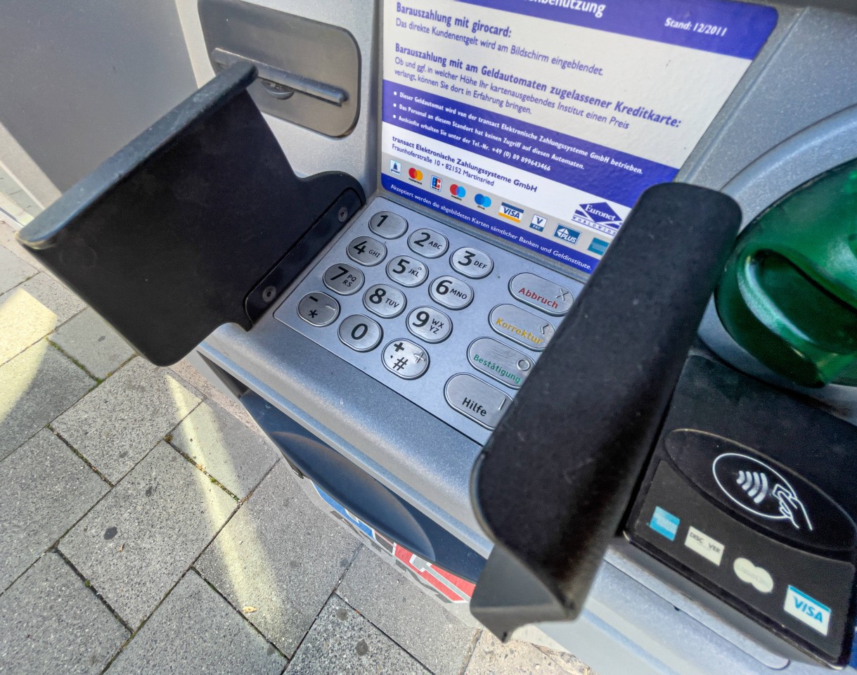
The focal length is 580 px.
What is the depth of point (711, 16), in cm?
21.2
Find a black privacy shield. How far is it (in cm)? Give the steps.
Position in the image: (594, 409)
Opposite edges: (494, 632), (697, 187)
Apparent size = sqrt((697 - 494)^2 + (632 - 187)^2) = 489 px
Physical size: about 15.0 cm
Distance = focal length * physical size / apparent size = 580 * 15.0 / 489 = 17.8 cm
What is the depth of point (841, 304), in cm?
22.6
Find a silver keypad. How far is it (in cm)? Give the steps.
Position in the image: (438, 325)
Opposite edges: (301, 278), (538, 353)
Apparent size = sqrt((538 - 301)^2 + (353 - 278)^2) = 249 px
Physical size: about 12.8 cm
Distance = focal length * physical size / apparent size = 580 * 12.8 / 249 = 29.8 cm
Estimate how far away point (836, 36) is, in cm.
19.8
